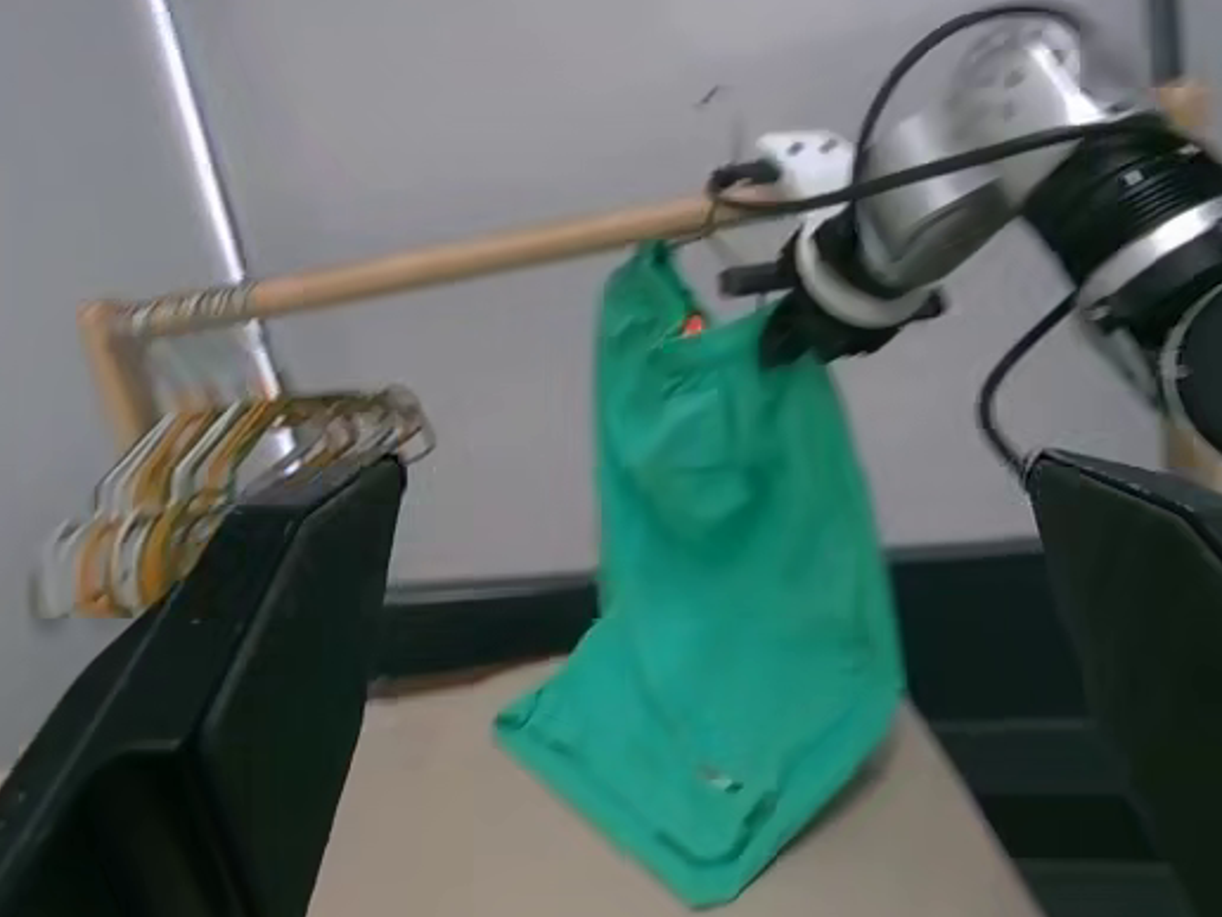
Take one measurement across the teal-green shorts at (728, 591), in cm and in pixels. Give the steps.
Real size ≈ 29.8 cm
Edges: (658, 875), (803, 294)
Size in pixels = √((803 - 658)² + (875 - 294)²) = 599 px
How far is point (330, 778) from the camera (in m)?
0.08
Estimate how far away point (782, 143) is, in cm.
48.2
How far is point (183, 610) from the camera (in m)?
0.07
